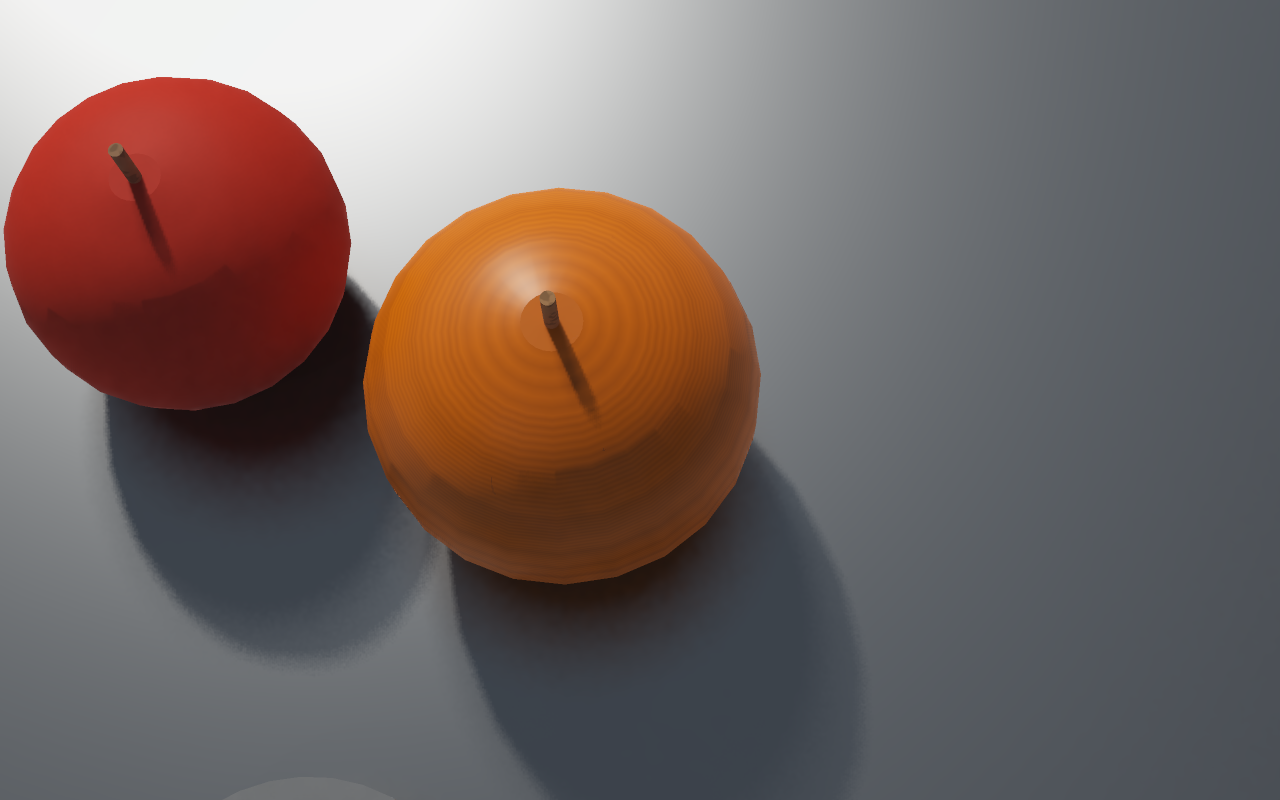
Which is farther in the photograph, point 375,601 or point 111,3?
point 111,3

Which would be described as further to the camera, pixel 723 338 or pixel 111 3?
pixel 111 3

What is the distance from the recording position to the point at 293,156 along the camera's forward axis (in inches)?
11.29

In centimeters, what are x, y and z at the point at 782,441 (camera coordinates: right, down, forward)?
(2.8, 0.8, 31.7)

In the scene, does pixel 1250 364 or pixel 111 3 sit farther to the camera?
pixel 111 3

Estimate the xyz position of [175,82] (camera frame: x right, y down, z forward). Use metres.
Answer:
(-0.084, -0.057, 0.288)

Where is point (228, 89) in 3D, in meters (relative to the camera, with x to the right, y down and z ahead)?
(-0.075, -0.057, 0.290)

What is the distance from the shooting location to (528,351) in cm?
25.4

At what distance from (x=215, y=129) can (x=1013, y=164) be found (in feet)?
0.534

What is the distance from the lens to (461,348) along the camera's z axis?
257 millimetres

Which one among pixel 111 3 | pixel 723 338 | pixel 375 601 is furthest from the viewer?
pixel 111 3

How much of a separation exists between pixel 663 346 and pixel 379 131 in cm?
11.1

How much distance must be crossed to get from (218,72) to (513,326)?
128 millimetres

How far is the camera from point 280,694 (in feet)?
0.992

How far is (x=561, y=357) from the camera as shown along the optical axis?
0.254 meters

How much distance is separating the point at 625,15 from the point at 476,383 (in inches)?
4.92

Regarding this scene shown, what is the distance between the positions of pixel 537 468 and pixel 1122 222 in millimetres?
147

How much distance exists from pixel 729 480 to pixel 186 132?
112 millimetres

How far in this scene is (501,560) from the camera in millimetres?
270

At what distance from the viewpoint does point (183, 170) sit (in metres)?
0.274

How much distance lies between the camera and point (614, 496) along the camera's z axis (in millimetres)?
258

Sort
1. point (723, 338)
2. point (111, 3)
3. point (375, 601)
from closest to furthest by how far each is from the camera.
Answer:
point (723, 338) → point (375, 601) → point (111, 3)

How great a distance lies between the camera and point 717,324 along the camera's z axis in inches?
10.50
